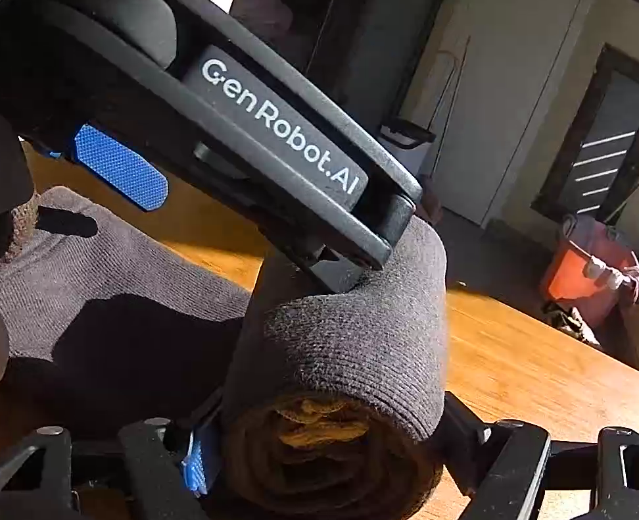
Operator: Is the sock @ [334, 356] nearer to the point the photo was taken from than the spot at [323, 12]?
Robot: Yes.
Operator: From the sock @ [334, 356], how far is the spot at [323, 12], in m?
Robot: In the real scene, the sock @ [334, 356] and the spot at [323, 12] are separated by 1.791 meters, point to point.
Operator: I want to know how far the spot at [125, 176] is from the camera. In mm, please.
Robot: The camera sees the spot at [125, 176] at a depth of 197 millimeters.
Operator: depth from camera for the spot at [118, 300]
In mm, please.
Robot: From the lens, the spot at [118, 300] is about 224 millimeters away.
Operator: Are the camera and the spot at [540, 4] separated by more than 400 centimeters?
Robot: No.
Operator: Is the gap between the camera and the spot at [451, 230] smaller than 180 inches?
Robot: Yes.
